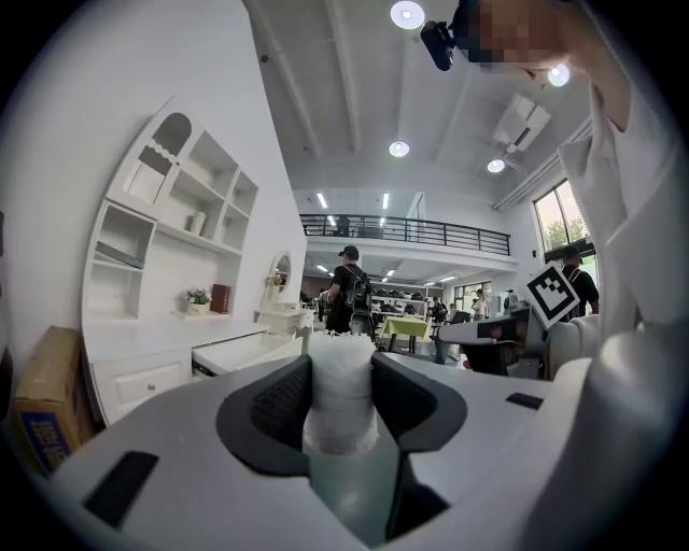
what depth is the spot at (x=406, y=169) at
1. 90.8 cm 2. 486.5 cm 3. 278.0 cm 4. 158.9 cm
2.

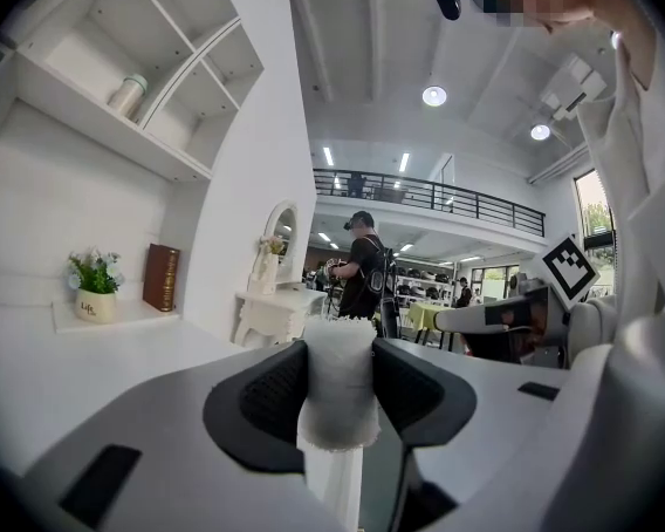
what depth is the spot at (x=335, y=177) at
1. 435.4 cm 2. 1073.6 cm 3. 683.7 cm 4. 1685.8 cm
1.

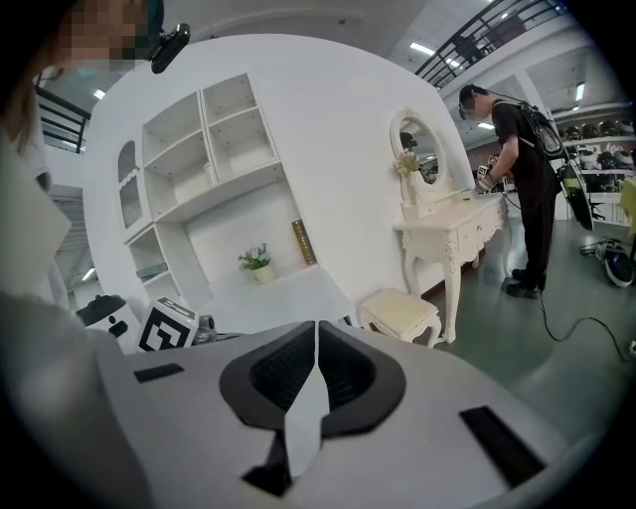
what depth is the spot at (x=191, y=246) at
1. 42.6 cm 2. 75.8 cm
2.

